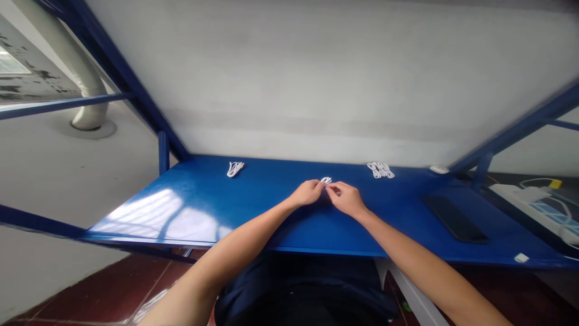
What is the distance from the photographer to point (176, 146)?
57.2cm

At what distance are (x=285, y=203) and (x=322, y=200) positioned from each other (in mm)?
103

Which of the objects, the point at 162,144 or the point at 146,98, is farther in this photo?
the point at 162,144

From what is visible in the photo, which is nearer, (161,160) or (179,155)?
(161,160)

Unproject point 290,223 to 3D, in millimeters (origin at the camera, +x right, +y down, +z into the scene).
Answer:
(-8, 189, 344)

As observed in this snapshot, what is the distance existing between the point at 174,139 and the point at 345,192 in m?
0.654

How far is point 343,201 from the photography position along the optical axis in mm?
357

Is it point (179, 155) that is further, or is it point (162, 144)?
point (179, 155)

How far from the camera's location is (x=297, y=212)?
1.181 ft

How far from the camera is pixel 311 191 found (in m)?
0.367

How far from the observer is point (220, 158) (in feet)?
2.012

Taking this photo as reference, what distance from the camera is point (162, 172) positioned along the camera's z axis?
555mm

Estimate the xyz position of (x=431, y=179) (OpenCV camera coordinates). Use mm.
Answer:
(549, 86, 581)

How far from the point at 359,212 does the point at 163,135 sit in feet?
2.336

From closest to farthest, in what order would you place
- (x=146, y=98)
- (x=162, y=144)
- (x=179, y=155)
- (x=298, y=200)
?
(x=298, y=200) → (x=146, y=98) → (x=162, y=144) → (x=179, y=155)

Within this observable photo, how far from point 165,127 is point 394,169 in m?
0.892

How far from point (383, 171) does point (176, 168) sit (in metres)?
0.804

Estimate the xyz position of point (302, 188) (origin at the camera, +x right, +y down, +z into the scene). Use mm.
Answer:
(20, 90, 380)

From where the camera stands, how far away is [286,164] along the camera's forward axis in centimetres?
60.1

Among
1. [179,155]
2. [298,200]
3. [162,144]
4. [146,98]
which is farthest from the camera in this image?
[179,155]

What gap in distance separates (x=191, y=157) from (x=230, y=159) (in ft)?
0.584

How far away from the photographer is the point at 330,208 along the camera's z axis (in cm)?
37.2

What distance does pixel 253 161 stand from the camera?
59.2 centimetres
